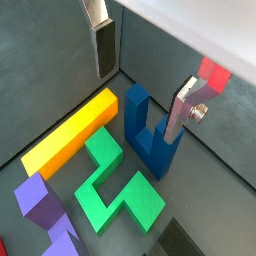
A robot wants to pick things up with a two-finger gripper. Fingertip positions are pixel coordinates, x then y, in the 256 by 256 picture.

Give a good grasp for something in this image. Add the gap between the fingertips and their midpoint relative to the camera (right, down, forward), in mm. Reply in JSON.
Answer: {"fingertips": [[81, 223], [105, 196]], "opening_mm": 50, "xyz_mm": [-52, 102, 264]}

